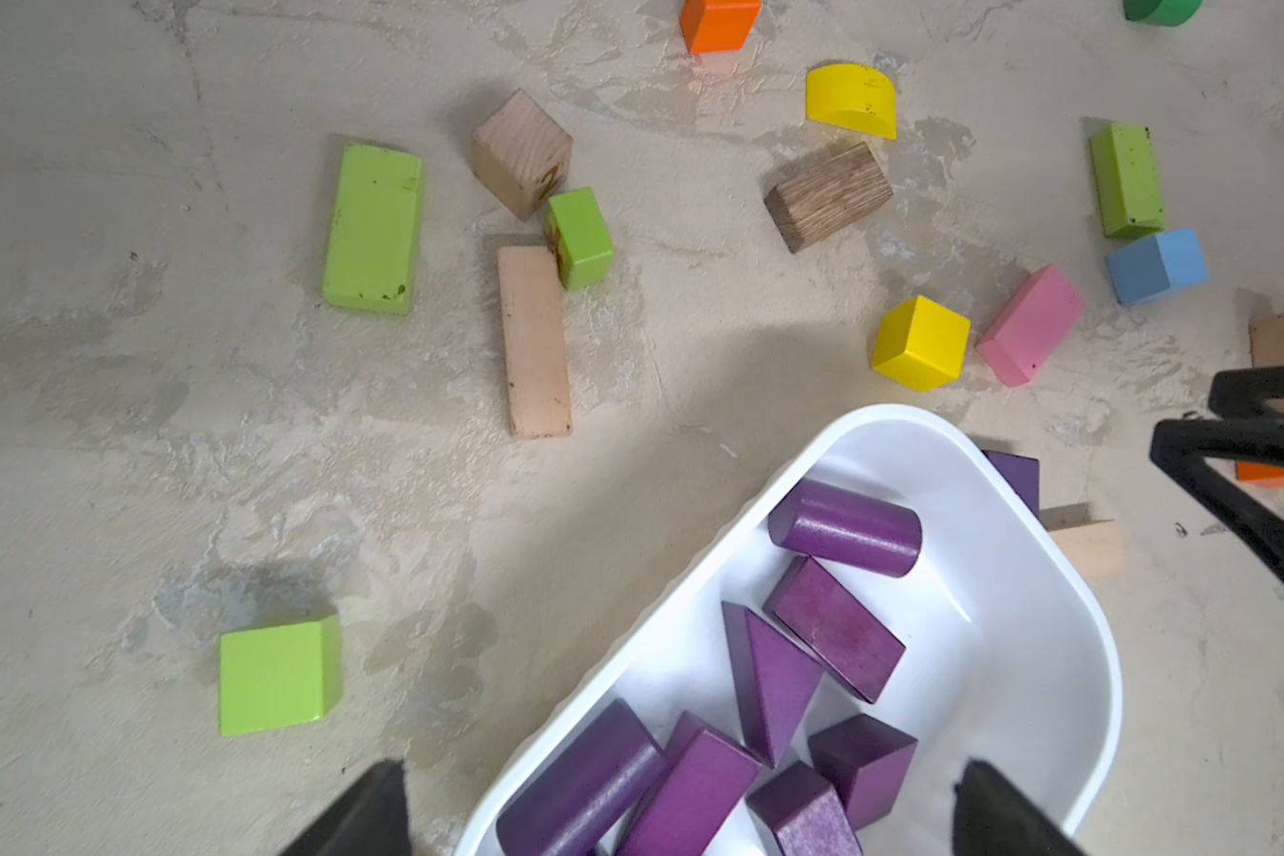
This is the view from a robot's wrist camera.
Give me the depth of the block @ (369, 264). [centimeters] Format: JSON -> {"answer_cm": 24.4}
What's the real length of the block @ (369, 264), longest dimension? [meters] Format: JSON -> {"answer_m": 0.062}
